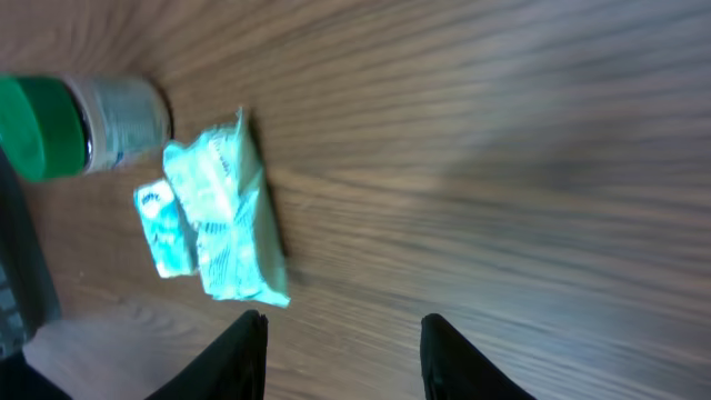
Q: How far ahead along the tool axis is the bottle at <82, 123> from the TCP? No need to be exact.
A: approximately 15 cm
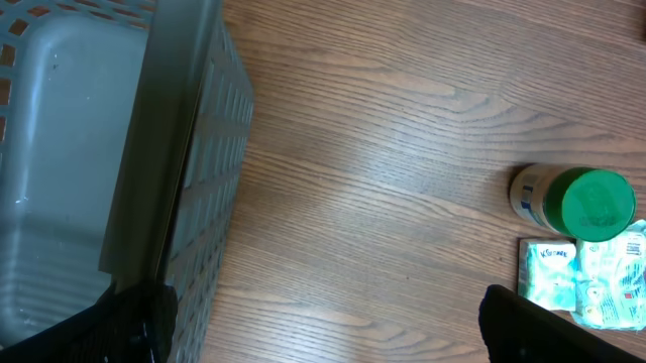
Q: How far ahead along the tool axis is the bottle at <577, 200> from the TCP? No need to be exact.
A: approximately 18 cm
